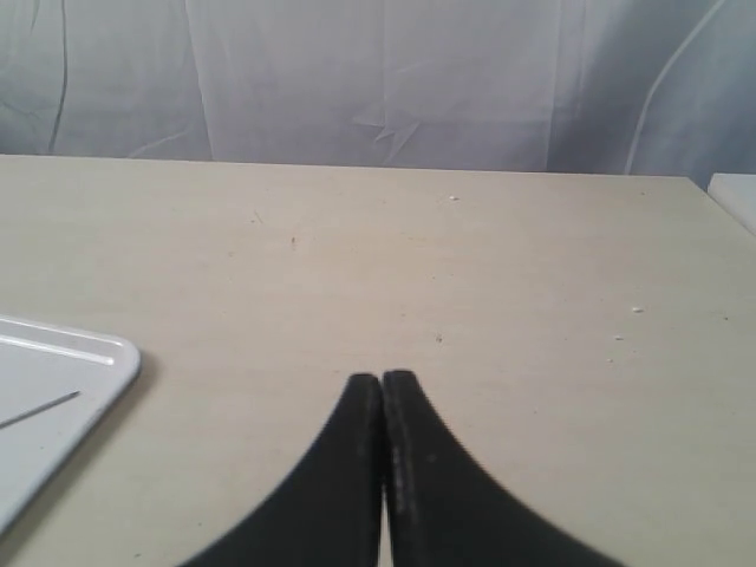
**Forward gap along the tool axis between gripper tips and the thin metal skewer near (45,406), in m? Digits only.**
0.203

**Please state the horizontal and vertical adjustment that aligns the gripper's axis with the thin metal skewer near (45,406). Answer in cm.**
left: 19.9, then down: 13.4

